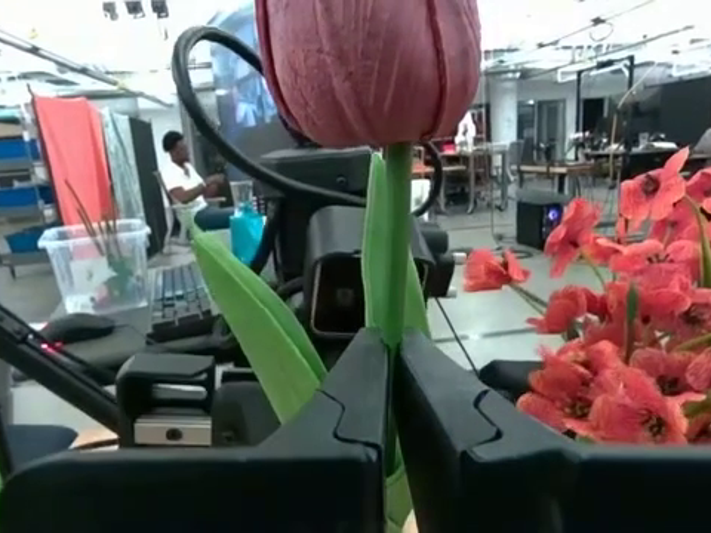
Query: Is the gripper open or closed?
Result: The gripper is closed around a stem.
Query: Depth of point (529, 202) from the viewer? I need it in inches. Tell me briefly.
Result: Around 200.7 inches.
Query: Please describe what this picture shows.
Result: A black gripper holds a pink tulip by its green stem, with a bunch of red flowers to the right and a cluttered workspace in the background where a person is seated.
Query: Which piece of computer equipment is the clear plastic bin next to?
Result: The keyboard.
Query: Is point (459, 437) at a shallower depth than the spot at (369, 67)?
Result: Yes.
